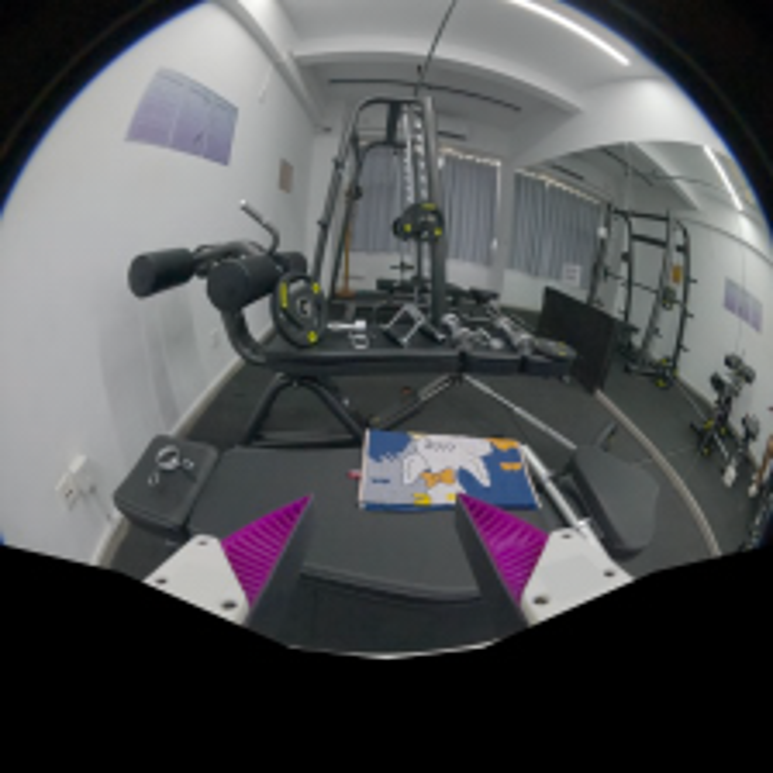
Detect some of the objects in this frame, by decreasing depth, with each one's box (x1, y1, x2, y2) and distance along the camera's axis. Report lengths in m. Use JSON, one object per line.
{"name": "gray curtain", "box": [511, 173, 600, 290], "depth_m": 4.340}
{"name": "gray curtain", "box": [442, 155, 497, 266], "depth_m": 4.017}
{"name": "gray curtain", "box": [352, 148, 404, 252], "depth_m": 3.918}
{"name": "black weight plate", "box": [393, 204, 445, 242], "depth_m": 1.982}
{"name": "black weight plate", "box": [273, 273, 328, 349], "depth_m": 0.948}
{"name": "black padded stool", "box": [114, 435, 217, 545], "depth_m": 0.423}

